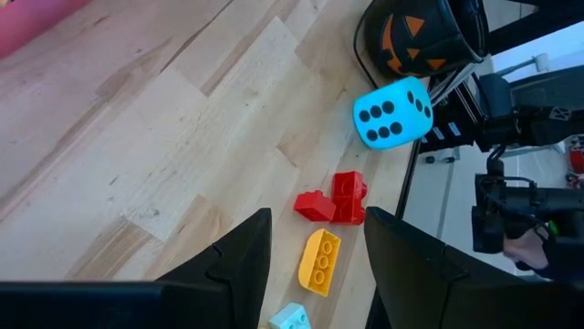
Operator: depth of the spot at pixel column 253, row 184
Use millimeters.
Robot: 300 mm
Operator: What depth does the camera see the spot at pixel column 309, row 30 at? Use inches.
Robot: 15.5 in
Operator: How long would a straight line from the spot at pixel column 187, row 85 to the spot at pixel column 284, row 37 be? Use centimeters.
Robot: 15.1 cm
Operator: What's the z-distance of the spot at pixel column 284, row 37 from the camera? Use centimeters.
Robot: 36.2 cm
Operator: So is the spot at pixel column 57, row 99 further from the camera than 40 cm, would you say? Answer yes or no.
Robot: No
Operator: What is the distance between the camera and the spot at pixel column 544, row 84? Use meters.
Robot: 2.200 m
